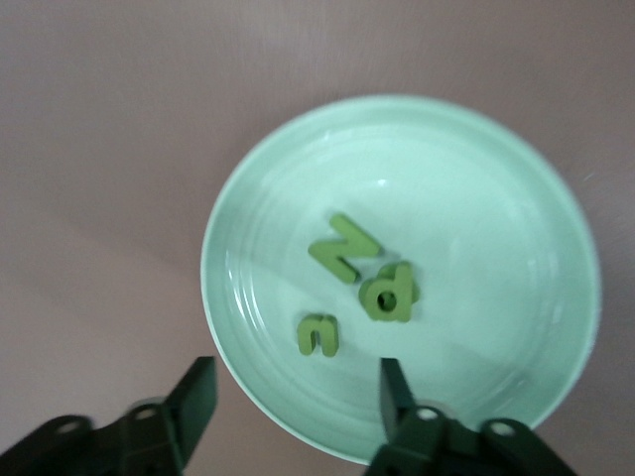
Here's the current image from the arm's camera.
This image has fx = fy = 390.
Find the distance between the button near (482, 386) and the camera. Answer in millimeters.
no button visible
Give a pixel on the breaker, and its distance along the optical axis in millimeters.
can't see any breaker
Looking at this photo, what's the depth of point (299, 400)? Answer in millimeters.
239
What's the camera depth reading for the green plate near (515, 197)? Answer in millimeters.
185
